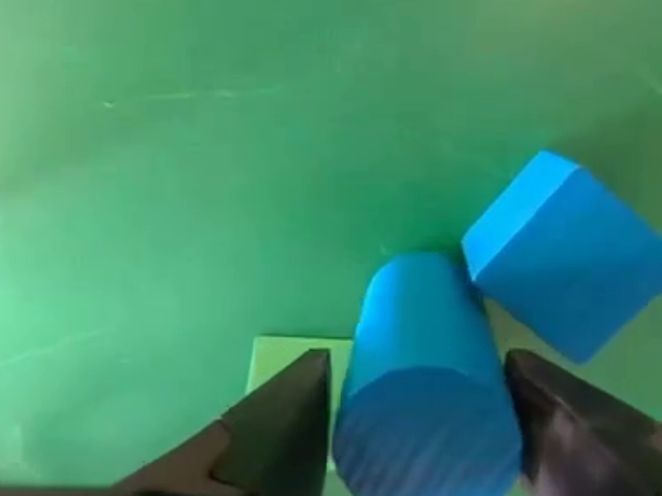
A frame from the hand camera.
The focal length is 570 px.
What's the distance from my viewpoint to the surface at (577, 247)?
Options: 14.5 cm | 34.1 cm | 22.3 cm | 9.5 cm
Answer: 9.5 cm
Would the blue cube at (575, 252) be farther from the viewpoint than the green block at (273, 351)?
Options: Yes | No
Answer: No
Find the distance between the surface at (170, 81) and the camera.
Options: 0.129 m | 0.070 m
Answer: 0.129 m
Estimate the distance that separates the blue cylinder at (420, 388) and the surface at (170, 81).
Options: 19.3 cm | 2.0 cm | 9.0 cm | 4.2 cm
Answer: 9.0 cm
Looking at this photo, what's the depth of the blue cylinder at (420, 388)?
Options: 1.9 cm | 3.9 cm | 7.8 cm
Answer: 7.8 cm
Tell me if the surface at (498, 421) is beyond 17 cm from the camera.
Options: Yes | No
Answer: No
